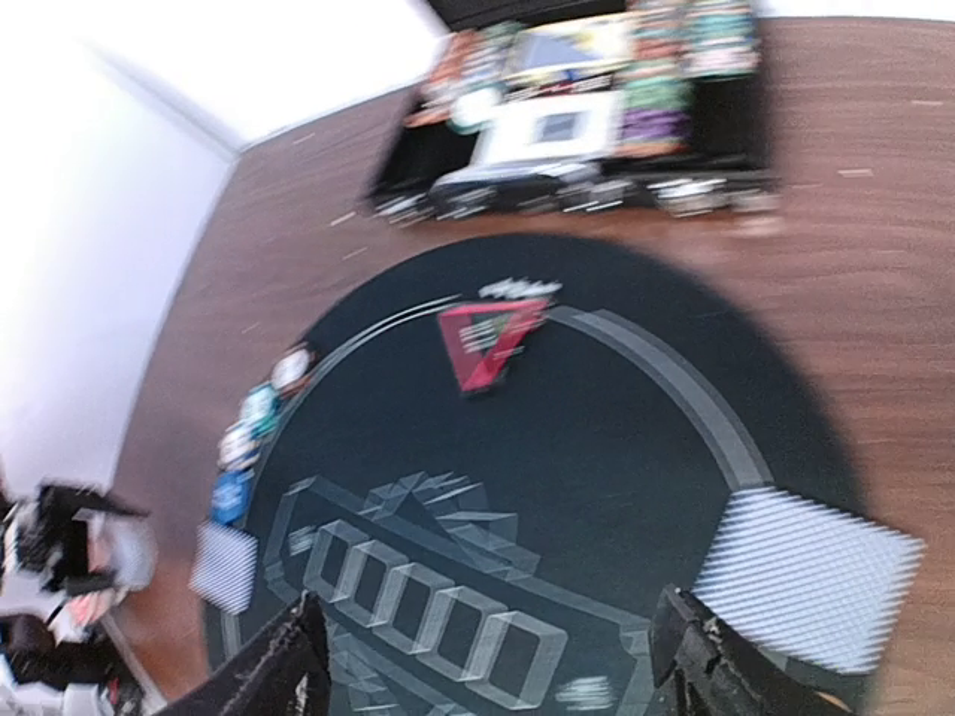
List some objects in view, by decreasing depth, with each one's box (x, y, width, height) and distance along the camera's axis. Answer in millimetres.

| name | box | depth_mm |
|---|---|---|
| white card | [190, 522, 67, 93] | 361 |
| red triangle | [439, 298, 110, 94] | 298 |
| white card | [472, 91, 150, 75] | 298 |
| black round mat | [207, 234, 654, 481] | 251 |
| black tray | [366, 0, 411, 222] | 230 |
| white card | [694, 488, 230, 186] | 176 |

